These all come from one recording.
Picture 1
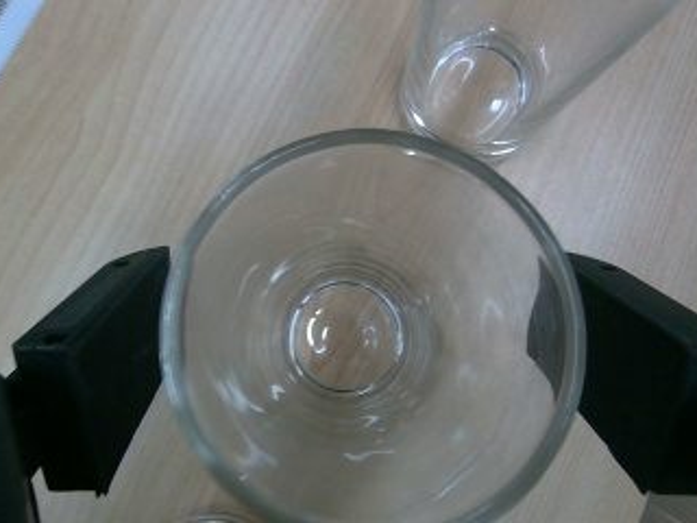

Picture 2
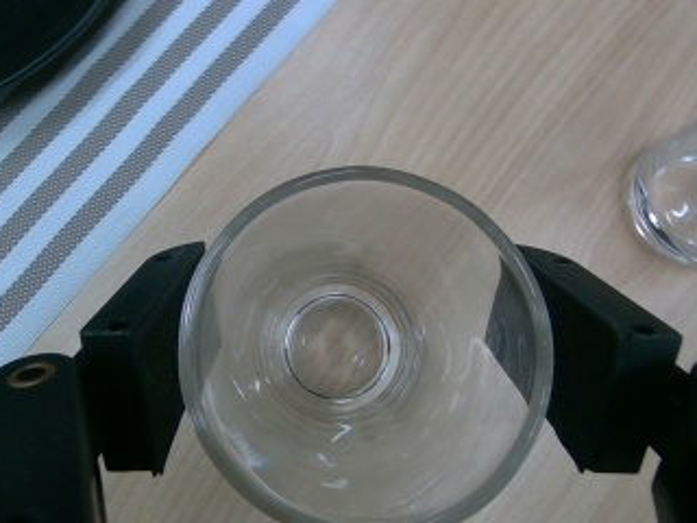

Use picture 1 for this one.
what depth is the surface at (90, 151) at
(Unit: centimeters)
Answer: 18.6
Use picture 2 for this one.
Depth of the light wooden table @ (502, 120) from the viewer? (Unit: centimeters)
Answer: 22.1
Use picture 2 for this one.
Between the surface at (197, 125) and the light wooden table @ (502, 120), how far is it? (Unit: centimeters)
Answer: 13.9
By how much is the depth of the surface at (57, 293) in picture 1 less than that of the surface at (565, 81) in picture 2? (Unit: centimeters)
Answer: 4.9
